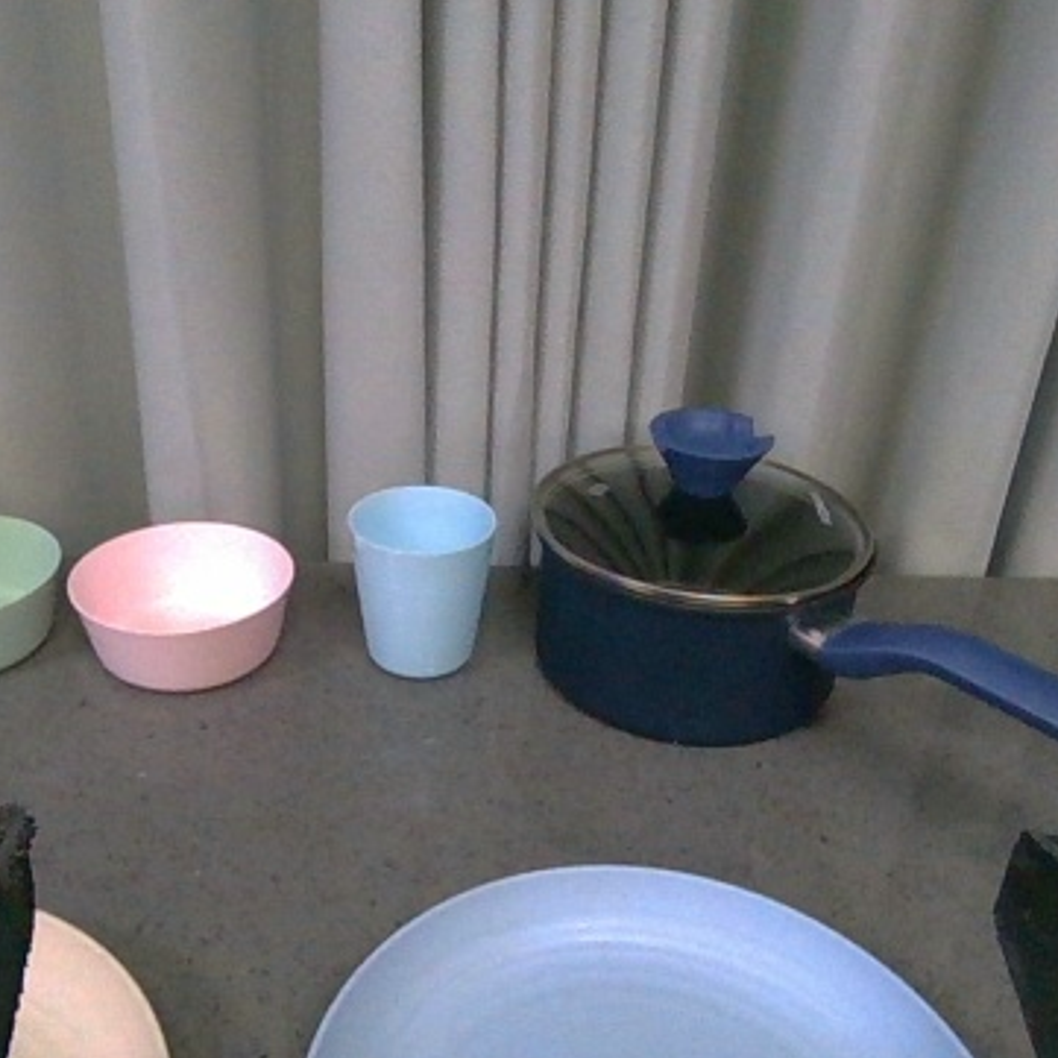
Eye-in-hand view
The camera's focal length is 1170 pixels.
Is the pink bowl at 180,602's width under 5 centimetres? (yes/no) No
